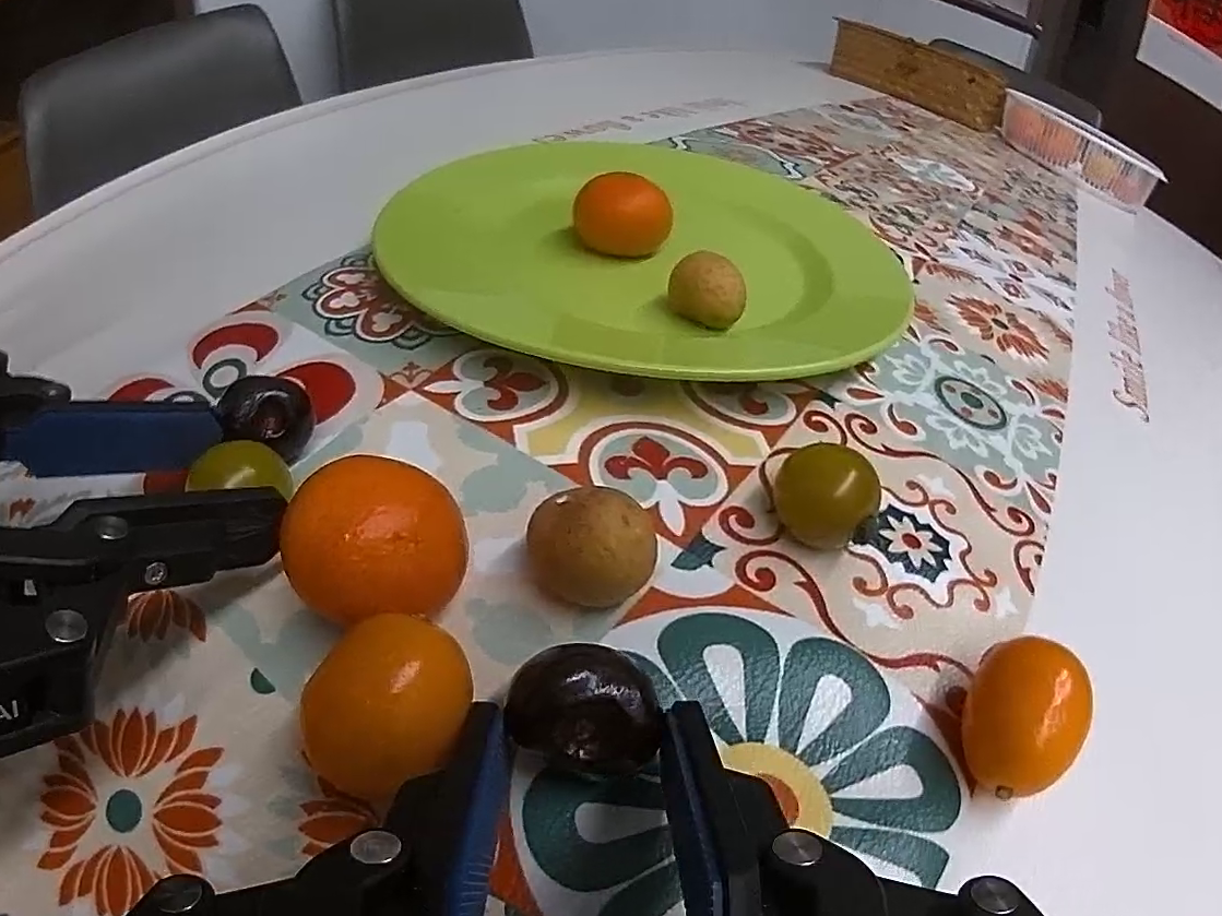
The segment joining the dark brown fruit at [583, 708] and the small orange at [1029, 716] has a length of 94 mm.
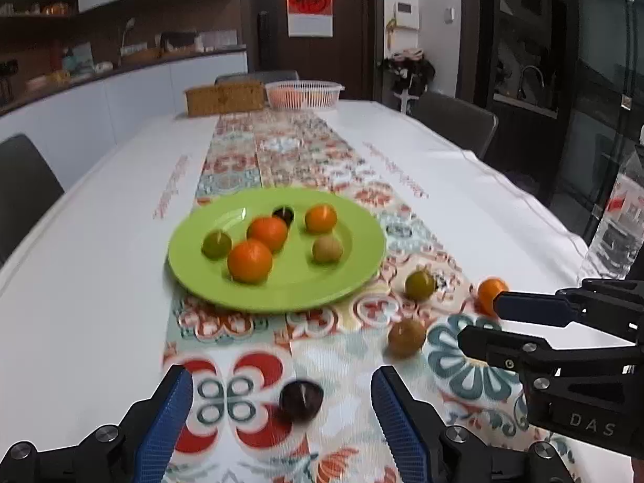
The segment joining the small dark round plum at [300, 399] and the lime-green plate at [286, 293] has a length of 103 mm.
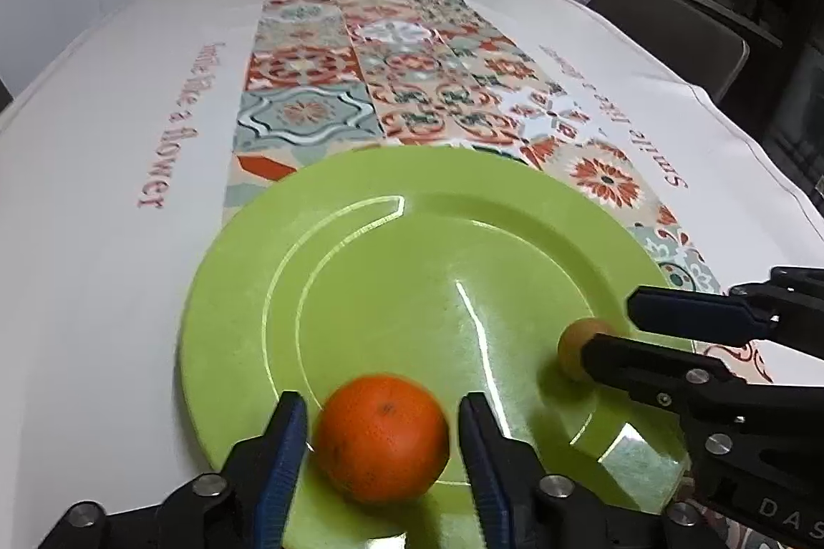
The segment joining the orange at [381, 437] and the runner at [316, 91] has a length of 292 mm.
